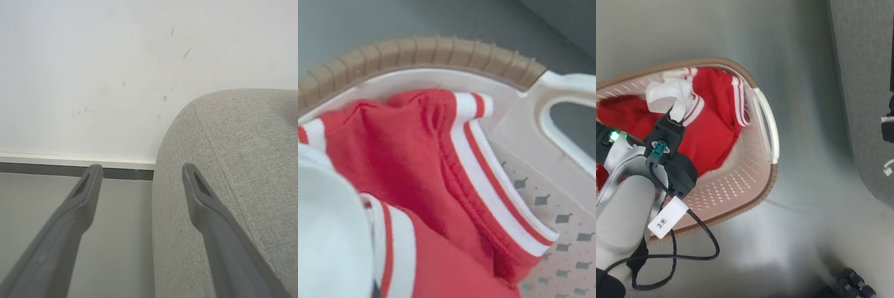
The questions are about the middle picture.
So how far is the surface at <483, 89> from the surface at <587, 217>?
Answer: It's about 73 mm.
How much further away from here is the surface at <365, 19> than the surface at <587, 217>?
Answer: That's about 163 mm.
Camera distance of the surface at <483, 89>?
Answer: Depth: 176 mm.
